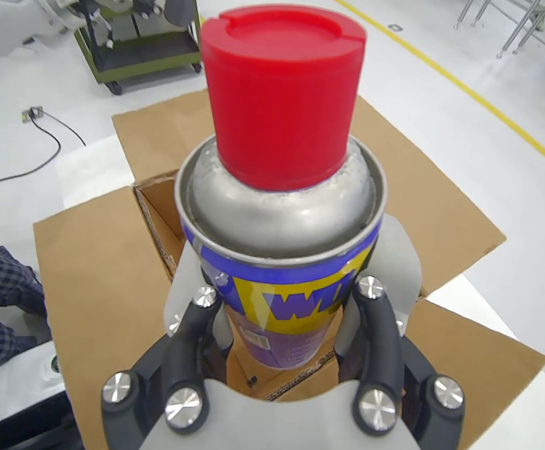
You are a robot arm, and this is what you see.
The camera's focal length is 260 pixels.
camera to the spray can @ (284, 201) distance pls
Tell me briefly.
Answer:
In camera coordinates, the spray can @ (284, 201) has a depth of 6.5 cm.
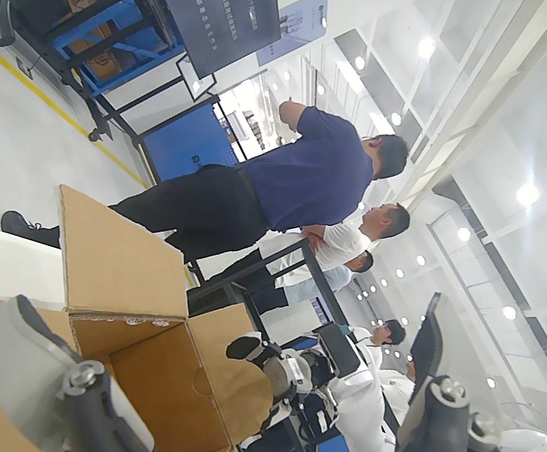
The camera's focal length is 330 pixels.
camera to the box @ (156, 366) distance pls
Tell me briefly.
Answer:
In camera coordinates, the box @ (156, 366) has a depth of 52.6 cm.
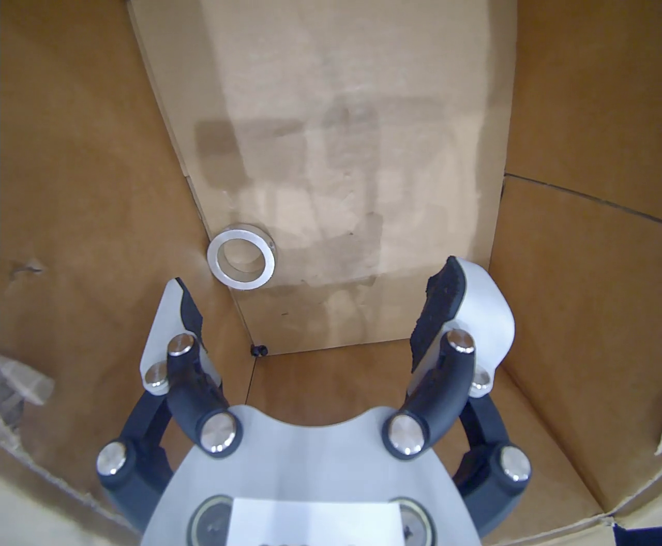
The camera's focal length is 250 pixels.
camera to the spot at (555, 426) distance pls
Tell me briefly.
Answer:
In camera coordinates, the spot at (555, 426) has a depth of 14.4 cm.
